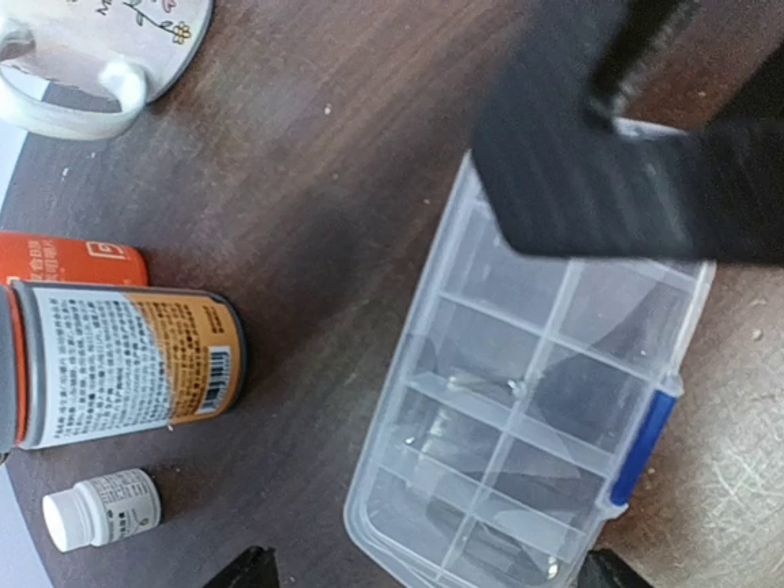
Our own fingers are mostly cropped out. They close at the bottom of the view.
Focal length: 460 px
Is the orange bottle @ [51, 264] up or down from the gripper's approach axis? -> It's up.
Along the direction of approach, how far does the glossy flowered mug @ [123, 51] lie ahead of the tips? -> 13.4 cm.
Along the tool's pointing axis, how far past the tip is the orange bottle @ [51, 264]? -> The orange bottle @ [51, 264] is 8.6 cm ahead.
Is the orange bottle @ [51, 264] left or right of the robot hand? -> Left, judging by the image.
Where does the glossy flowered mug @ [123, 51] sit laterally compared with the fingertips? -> Estimate: 14.6 cm to the left.
